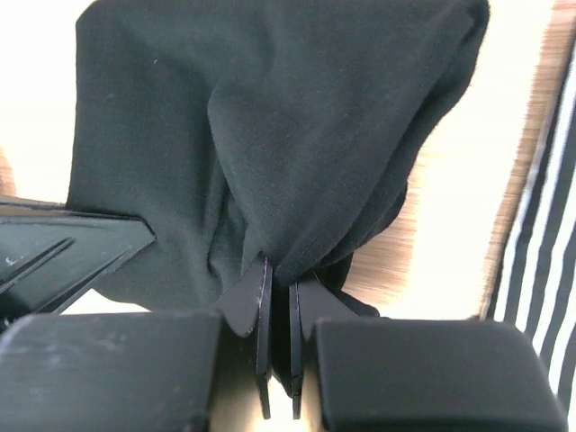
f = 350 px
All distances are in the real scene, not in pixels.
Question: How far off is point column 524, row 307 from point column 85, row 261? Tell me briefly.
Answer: Around 234 millimetres, point to point.

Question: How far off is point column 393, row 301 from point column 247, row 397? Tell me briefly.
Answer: Around 180 millimetres, point to point.

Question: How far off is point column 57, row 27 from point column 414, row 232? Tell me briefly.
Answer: Around 317 millimetres, point to point.

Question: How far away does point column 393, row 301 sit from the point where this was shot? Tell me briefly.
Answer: Looks like 229 millimetres.

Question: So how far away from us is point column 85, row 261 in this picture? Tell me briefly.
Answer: Close to 172 millimetres.

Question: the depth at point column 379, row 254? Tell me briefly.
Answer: It's 223 millimetres away.

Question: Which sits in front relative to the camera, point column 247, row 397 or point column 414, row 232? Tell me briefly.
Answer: That's point column 247, row 397.

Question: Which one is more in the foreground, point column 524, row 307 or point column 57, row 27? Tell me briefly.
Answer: Point column 524, row 307, it seems.

